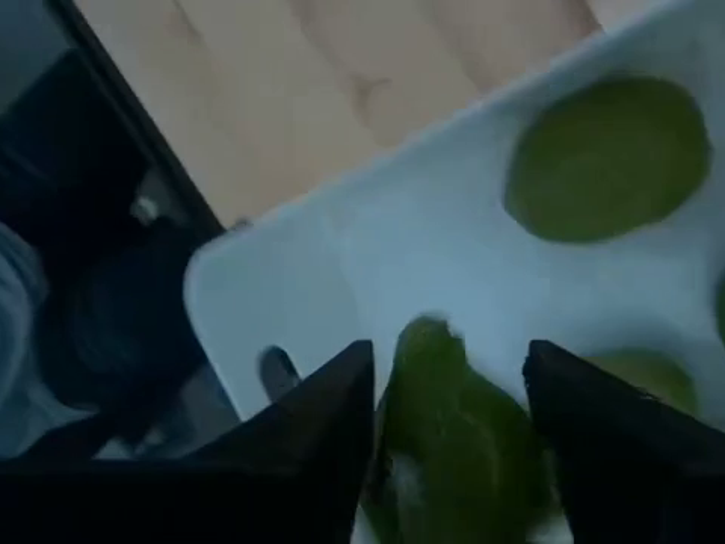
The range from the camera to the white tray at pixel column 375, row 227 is 21.7 cm.
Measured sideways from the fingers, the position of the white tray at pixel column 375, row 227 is 2.6 cm to the left.
